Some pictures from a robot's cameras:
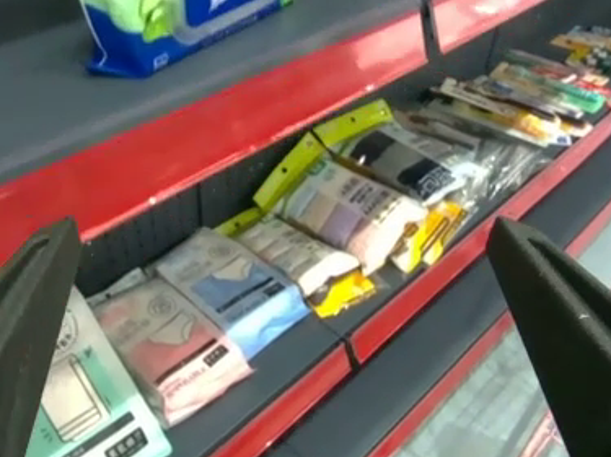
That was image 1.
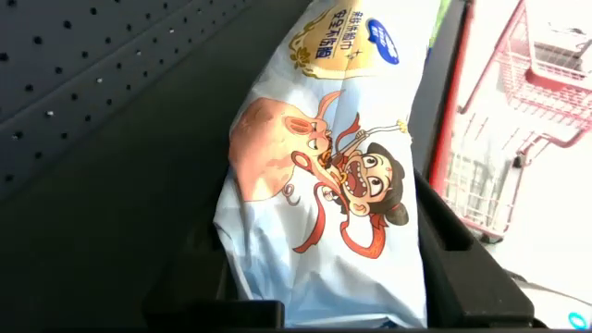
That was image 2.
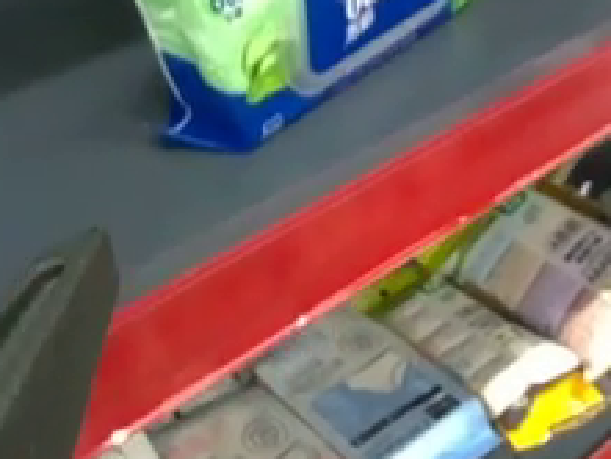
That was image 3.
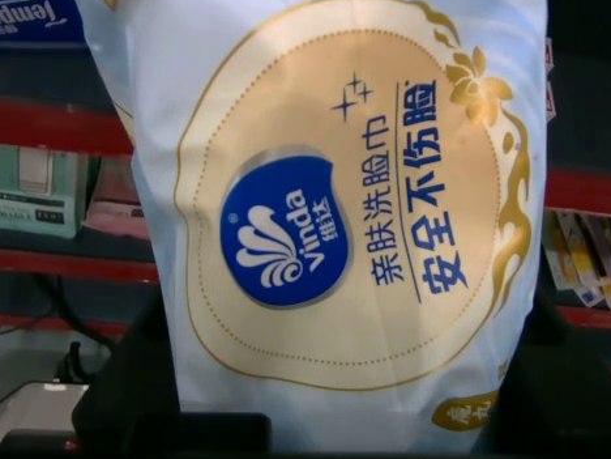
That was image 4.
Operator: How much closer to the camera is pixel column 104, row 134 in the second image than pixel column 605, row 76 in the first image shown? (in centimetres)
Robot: 102.7 centimetres
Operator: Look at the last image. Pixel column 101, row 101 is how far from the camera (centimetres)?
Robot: 33.6 centimetres
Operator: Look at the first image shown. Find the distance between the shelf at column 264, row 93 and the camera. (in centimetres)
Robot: 32.2 centimetres
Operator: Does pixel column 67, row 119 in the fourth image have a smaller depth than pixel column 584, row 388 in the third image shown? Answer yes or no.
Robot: yes
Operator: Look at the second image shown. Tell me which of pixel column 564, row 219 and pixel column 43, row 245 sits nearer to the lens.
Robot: pixel column 43, row 245
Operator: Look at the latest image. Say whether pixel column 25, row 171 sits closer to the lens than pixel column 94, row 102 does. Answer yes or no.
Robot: no
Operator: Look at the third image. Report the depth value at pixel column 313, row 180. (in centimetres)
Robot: 34.0 centimetres
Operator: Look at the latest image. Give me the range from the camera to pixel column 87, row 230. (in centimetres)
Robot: 71.8 centimetres
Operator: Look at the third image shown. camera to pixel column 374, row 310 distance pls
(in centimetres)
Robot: 86.2 centimetres
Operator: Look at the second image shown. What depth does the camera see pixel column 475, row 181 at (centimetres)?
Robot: 147.0 centimetres
